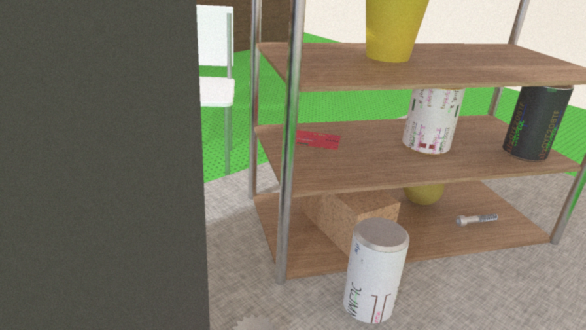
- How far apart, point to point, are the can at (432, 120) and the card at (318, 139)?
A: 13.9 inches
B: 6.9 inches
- B: 6.9 inches
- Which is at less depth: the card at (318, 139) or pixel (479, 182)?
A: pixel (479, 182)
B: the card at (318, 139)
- B: the card at (318, 139)
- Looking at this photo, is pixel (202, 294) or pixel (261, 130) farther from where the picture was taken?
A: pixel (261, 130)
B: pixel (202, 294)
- A: pixel (261, 130)
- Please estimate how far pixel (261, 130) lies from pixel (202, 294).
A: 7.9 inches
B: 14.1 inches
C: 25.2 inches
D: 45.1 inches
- B: 14.1 inches
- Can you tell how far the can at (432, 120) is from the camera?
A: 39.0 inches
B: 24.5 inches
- B: 24.5 inches
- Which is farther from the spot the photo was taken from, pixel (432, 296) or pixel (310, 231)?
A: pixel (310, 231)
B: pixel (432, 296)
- A: pixel (310, 231)
